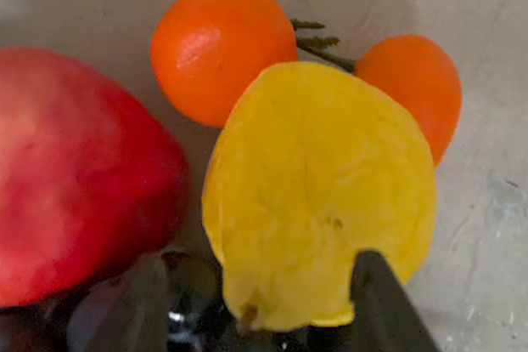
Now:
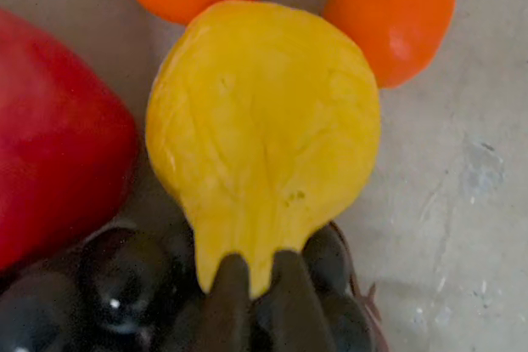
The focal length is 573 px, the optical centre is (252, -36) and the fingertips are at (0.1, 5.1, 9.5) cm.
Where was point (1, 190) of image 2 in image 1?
[76, 215]
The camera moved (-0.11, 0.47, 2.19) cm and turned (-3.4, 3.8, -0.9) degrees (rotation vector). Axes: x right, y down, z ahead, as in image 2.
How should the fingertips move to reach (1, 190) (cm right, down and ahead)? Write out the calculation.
In image 1: (76, 215)
Lens distortion: small
Without the rotation = (76, 215) rotated by (3.4, -3.8, 0.9) degrees = (35, 178)
Parallax in x = 35 - 1 = 34 px
Pixels from centre = 35 - 252 = -217 px
Depth = (focal length × move right - pixels from centre × move ahead) / parallax = (573 × (-0.11) - (-217) × 2.19) / 34 = (-63.03 - (-475.23)) / 34 = 412.2 / 34 = 12.1 cm
Right of the camera ≈ -5.3 cm
Down from the camera ≈ 4.5 cm
From the fingertips = (right, down, depth) - fingertips = (-5.3, 4.5, 12.1) - (0.1, 5.1, 9.5) = (-5.4, -0.6, 2.6) cm
Between the fingers? no
